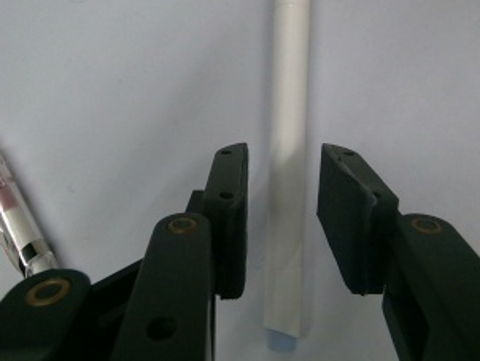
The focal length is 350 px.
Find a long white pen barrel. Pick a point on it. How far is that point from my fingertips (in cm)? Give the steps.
Where the fingertips would meet: at (291, 176), depth ≈ 11.2 cm
Long white pen barrel: at (282, 256), depth ≈ 12.2 cm
Ahead = object depth − fingertip depth = 12.2 − 11.2 = 1.0 cm
Right of the fingertips ≈ -0.2 cm
Down from the fingertips ≈ 2.9 cm
Total distance = √(ahead² + right² + down²) = √(1.0² + (-0.2)² + 2.9²) = 3.1 cm
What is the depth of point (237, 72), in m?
0.13
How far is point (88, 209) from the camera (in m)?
0.14
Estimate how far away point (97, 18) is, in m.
0.14
